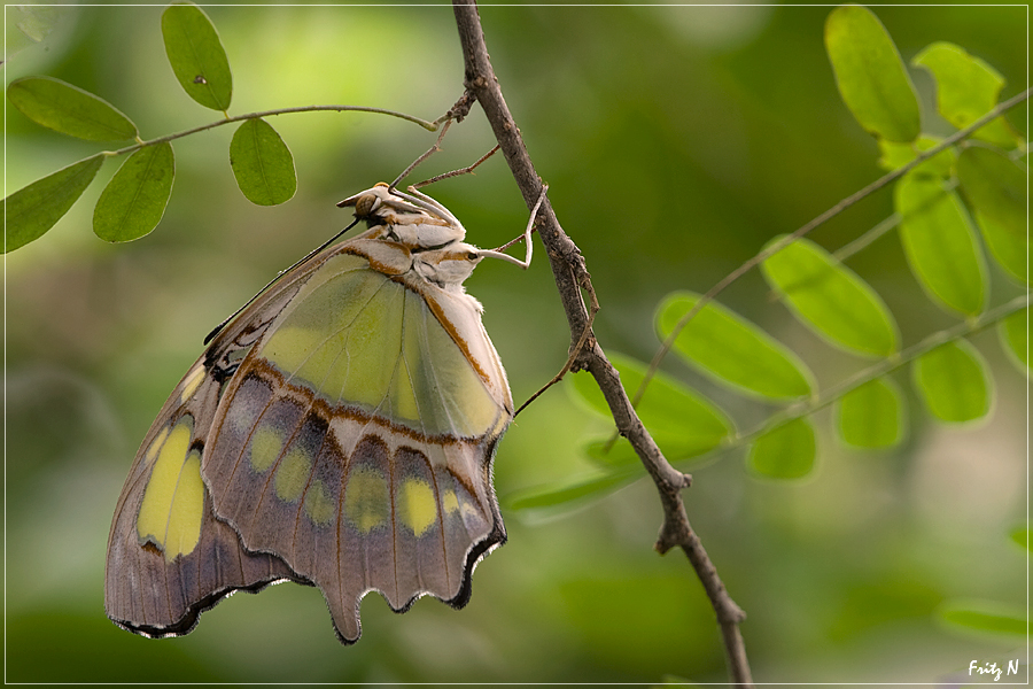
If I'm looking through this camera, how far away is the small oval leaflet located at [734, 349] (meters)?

0.103 m

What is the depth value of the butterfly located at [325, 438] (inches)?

3.5 in

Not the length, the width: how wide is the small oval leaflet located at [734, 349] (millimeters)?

8 mm

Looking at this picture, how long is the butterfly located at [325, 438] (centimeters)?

5.4 cm

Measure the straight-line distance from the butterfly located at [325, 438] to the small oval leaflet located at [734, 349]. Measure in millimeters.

46 mm

